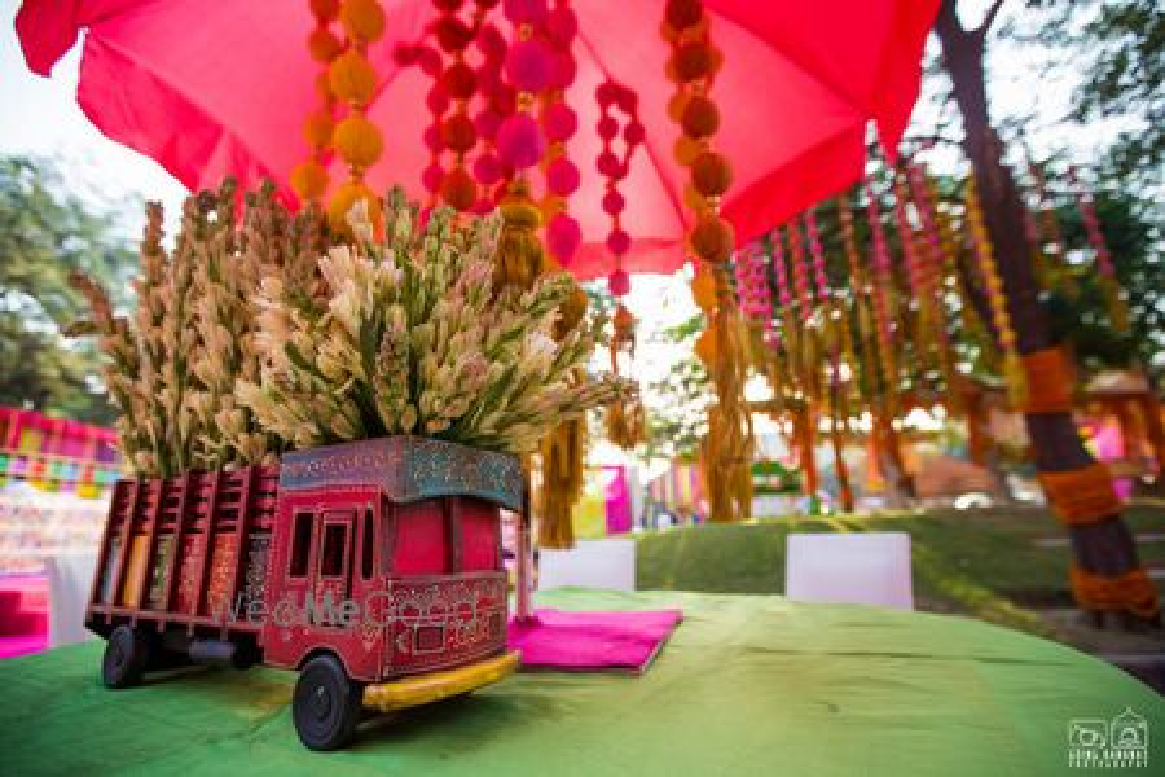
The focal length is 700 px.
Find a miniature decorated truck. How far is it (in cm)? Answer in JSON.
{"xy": [319, 573], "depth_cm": 49.0}
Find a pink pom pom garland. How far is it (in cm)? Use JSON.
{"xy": [617, 164], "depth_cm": 91.9}
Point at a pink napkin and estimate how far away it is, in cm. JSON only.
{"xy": [594, 638], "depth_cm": 70.8}
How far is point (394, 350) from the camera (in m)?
0.472
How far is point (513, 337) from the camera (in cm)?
52.5
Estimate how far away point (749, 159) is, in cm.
107.4
